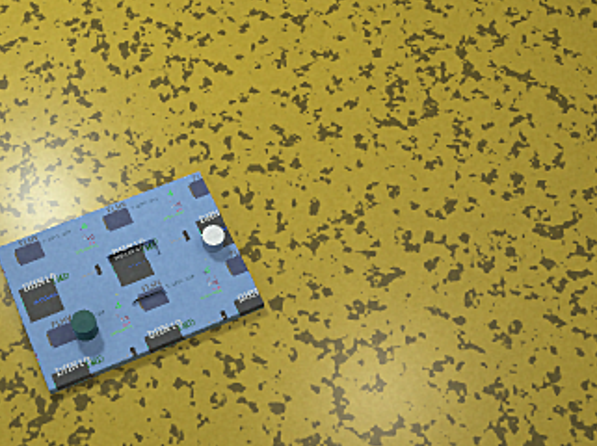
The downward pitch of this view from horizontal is 63 deg.
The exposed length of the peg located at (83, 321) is 1.6 cm.
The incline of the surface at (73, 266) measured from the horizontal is 0 deg.
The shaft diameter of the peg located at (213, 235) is 1.5 cm.
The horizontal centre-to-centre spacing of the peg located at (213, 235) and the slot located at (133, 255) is 5.6 cm.
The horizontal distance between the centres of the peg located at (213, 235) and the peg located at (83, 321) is 10.8 cm.
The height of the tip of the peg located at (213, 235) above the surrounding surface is 1.3 cm.
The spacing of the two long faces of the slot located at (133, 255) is 1.4 cm.
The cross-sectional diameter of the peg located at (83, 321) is 1.6 cm.
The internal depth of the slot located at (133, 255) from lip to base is 0.5 cm.
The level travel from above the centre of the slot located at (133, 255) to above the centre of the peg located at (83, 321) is 6.3 cm.
